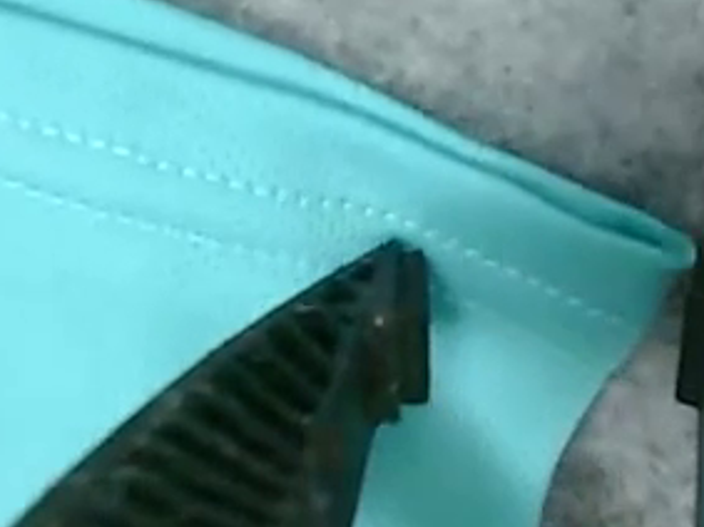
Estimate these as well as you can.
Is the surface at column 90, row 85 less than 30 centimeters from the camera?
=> Yes.
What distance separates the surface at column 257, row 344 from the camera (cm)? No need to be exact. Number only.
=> 11
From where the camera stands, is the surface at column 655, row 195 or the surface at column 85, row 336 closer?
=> surface at column 655, row 195
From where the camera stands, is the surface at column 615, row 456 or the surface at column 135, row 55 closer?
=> surface at column 135, row 55
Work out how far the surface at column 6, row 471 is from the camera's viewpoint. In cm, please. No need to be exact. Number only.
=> 16
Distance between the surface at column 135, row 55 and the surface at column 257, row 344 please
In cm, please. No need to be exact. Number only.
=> 3
